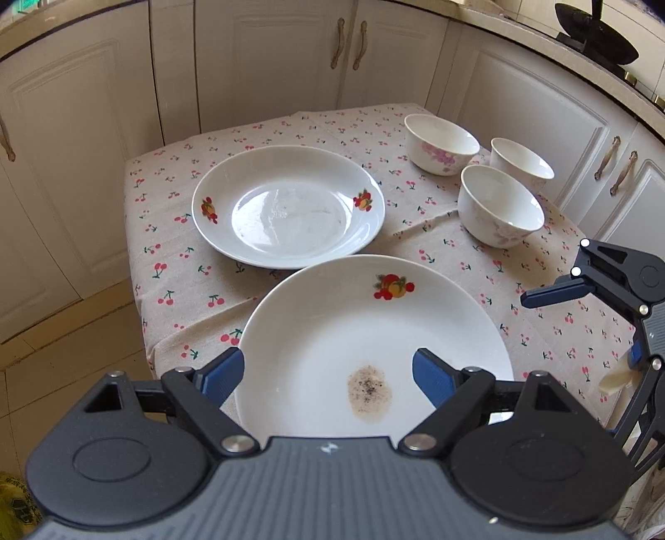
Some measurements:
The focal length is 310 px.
Input: Let me know whether the cherry-print cloth at <175, 249> is farther from the camera than 0.1 m. True or false?
Output: true
Input: Estimate depth: the spot at pixel <217, 55>.
Output: 0.475 m
Input: Distance of the brown stain at <369, 393> from the lens?
Output: 0.200 m
Input: What depth does the camera see the spot at pixel <480, 119> at?
Output: 0.782 m
Input: How far does the camera sit from the spot at pixel <330, 406>?
Output: 0.191 m
Input: How far is the spot at pixel <344, 47> from where the picture was taken?
Output: 0.608 m
Input: Identify the one closer to the camera: the spot at pixel <426, 281> or the spot at pixel <374, 222>.
Output: the spot at pixel <426, 281>
Input: Estimate how far from the lens the spot at pixel <244, 179> is.
Output: 0.312 m
